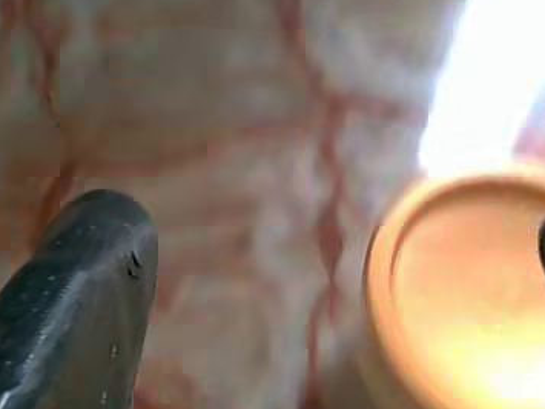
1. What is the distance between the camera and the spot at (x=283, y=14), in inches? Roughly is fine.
I'd say 16 inches.
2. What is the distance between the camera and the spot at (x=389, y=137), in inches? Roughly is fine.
I'd say 14 inches.
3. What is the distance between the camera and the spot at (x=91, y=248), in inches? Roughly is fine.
I'd say 3 inches.
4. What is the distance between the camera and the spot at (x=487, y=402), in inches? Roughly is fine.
I'd say 9 inches.
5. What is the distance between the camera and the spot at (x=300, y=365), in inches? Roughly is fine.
I'd say 11 inches.
